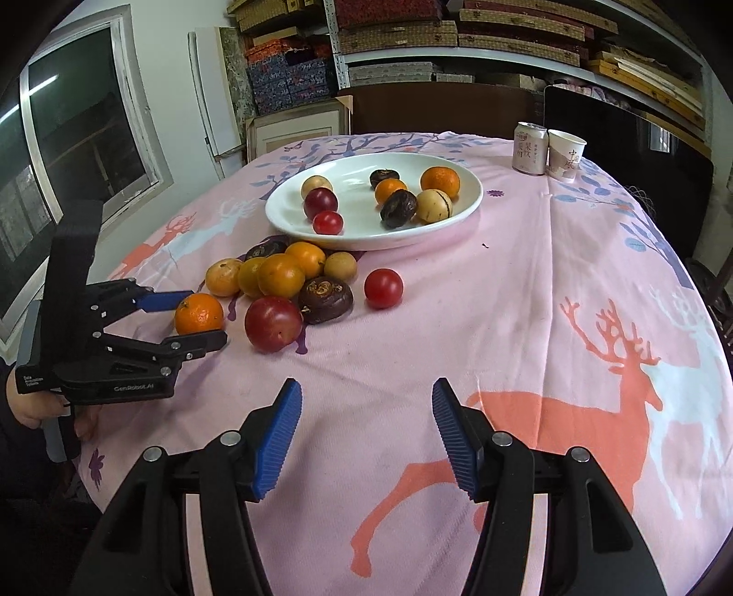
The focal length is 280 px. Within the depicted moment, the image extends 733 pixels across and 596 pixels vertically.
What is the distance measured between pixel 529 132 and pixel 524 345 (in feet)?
1.308

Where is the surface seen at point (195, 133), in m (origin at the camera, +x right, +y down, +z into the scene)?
(-0.894, -0.927, 1.039)

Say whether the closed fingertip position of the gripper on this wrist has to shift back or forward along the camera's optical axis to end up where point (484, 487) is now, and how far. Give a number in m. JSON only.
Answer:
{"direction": "back", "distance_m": 0.069}

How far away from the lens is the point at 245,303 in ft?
0.789

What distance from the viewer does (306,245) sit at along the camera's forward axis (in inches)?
9.24

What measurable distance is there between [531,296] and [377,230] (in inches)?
6.39

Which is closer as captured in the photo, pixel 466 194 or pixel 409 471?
pixel 409 471

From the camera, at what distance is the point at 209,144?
1.143 metres

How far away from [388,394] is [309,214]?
0.728ft

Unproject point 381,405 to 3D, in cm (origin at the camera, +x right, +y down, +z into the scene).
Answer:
(0.8, 5.4, 15.9)

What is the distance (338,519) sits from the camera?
0.368 ft

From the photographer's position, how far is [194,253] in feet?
1.051

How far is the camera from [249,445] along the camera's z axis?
2.90 inches

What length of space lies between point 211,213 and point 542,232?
1.595 ft

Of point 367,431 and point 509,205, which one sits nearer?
point 367,431

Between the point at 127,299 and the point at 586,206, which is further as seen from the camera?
the point at 586,206

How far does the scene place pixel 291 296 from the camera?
0.683 feet

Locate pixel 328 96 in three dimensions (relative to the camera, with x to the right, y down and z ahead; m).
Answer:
(-0.206, -1.121, 1.141)

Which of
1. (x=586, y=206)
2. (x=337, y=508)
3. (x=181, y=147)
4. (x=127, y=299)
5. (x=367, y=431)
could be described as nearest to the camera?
(x=337, y=508)

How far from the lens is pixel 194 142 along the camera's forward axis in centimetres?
106.0

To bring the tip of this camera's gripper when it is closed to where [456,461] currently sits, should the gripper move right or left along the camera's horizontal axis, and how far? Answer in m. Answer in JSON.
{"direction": "right", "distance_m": 0.028}

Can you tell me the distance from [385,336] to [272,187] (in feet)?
1.276

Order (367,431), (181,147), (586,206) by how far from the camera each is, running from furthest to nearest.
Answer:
(181,147)
(586,206)
(367,431)

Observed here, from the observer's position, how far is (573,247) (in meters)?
0.233

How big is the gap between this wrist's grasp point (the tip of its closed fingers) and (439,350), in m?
0.071

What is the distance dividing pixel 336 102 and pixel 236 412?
54.13 inches

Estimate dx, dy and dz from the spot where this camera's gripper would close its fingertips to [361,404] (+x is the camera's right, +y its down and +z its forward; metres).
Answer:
(-0.005, 0.018, 0.032)
